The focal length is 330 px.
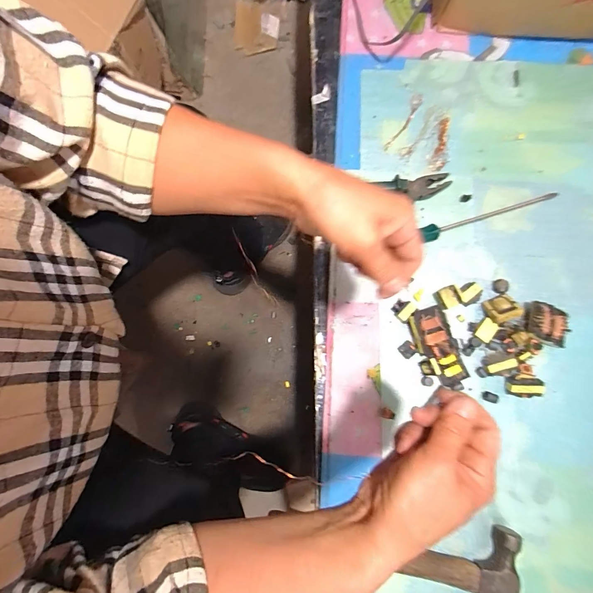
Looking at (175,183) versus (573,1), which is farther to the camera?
(573,1)

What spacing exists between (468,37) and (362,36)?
0.173 meters

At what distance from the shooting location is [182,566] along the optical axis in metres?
0.224

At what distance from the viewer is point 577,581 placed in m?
0.406

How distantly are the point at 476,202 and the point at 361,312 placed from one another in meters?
0.243

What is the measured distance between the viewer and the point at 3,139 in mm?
196

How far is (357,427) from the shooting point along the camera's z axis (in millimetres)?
441

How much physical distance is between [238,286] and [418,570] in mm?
565

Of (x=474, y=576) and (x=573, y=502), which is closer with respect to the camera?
(x=474, y=576)

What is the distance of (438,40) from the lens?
548 mm

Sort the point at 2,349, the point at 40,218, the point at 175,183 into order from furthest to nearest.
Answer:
the point at 175,183 → the point at 40,218 → the point at 2,349

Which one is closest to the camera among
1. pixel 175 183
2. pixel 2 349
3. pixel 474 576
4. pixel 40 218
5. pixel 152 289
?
pixel 2 349

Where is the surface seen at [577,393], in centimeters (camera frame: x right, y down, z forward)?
(38.6, 13.3, 45.3)

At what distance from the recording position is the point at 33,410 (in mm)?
217

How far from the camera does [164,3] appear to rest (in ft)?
2.567

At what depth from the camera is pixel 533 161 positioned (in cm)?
51.3

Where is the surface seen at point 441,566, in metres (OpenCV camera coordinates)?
(0.172, 0.320, 0.392)

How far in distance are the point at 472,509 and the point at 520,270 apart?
37.6 cm

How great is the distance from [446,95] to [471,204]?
18.8cm

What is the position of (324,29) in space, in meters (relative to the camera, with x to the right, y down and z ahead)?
(0.048, -0.454, 0.562)

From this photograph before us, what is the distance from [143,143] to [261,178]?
0.301 feet

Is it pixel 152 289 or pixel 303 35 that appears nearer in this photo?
pixel 152 289

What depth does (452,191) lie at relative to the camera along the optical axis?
49.8 centimetres
